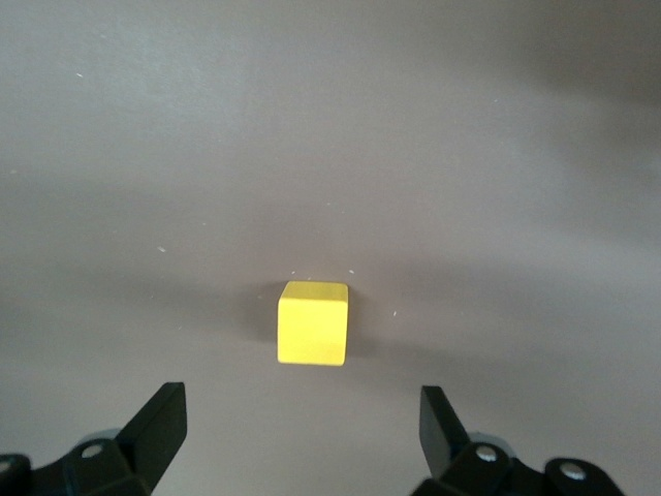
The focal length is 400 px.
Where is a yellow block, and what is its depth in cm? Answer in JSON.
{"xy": [313, 309], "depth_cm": 27.9}
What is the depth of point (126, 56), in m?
0.30
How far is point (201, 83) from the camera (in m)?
0.30
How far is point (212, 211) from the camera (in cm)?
31.8
